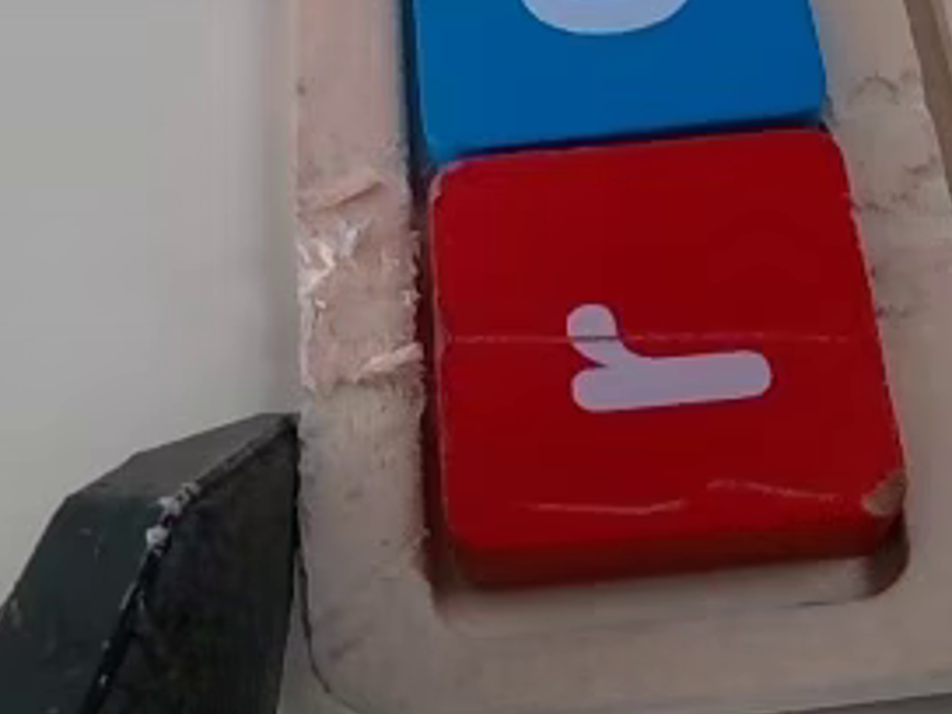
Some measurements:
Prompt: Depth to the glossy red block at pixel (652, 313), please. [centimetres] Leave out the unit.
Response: 9.6

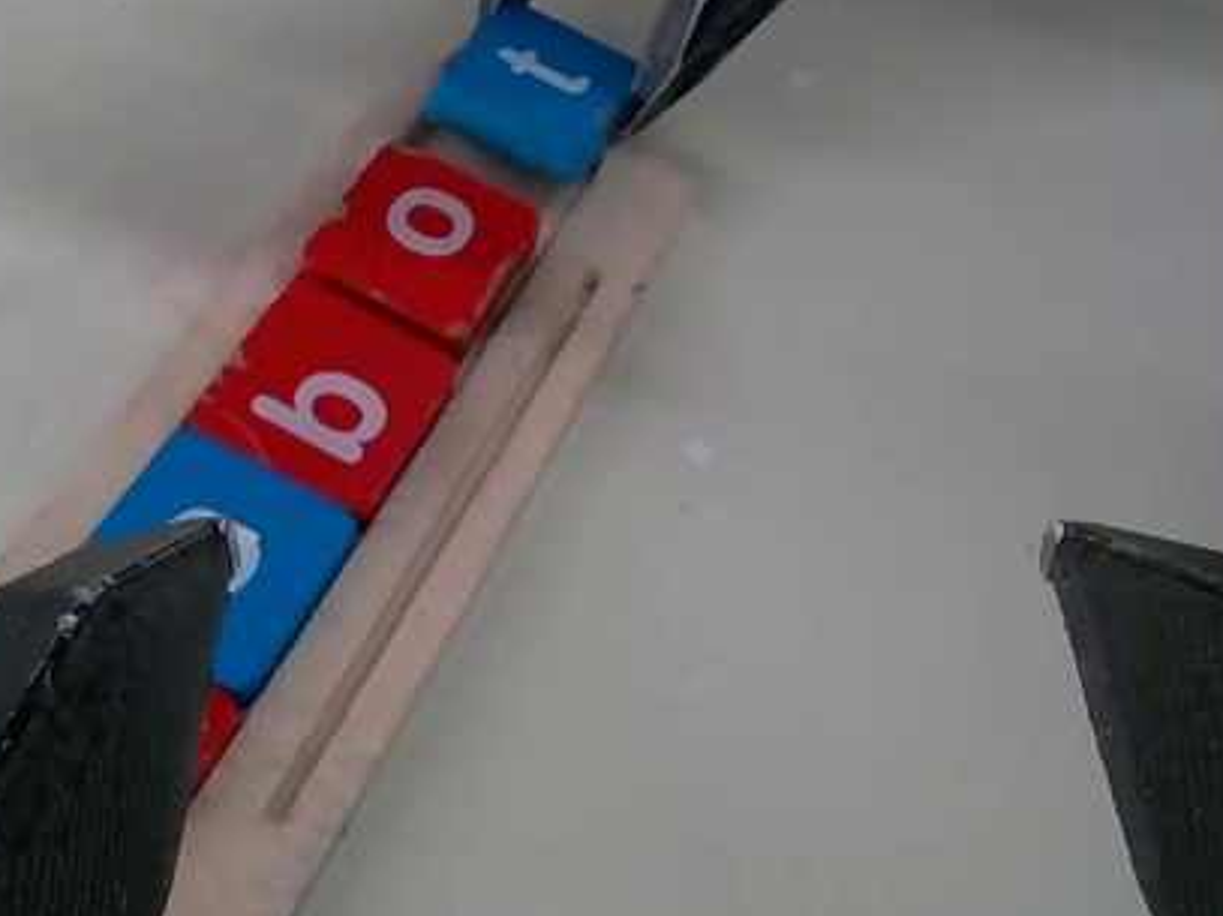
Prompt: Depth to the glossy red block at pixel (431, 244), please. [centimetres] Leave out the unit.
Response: 19.9

